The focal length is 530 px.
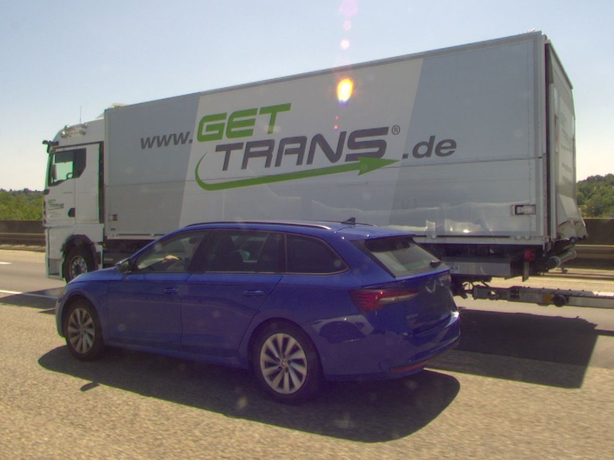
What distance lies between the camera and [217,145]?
29.2 feet

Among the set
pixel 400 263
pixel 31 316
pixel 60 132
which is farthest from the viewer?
pixel 60 132

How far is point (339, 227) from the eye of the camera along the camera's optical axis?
4.60 m

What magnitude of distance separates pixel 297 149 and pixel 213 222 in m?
3.27

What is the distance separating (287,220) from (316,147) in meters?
2.65

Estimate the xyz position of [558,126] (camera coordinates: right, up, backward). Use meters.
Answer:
(3.00, 1.19, -6.23)

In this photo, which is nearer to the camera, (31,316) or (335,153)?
(335,153)

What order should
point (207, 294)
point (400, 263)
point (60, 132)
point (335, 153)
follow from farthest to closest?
point (60, 132) > point (335, 153) > point (207, 294) > point (400, 263)

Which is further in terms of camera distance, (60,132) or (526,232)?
(60,132)

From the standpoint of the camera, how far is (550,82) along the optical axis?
6186 millimetres

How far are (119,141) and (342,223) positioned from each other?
660 cm

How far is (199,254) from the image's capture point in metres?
5.11

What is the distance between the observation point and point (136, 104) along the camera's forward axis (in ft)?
32.6

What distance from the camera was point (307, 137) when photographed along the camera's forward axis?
8.02 metres

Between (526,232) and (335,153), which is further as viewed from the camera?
(335,153)

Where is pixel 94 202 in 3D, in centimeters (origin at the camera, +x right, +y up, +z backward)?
(-431, 55, -1085)

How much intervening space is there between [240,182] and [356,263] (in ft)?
16.2

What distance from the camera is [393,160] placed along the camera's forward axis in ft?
23.9

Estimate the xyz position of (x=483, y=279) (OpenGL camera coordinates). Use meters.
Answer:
(2.29, -0.61, -6.84)

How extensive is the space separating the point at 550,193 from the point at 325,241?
10.9 feet

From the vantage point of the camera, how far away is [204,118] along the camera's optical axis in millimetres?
9162

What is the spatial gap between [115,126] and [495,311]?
7.76m

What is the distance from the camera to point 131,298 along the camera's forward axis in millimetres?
5272
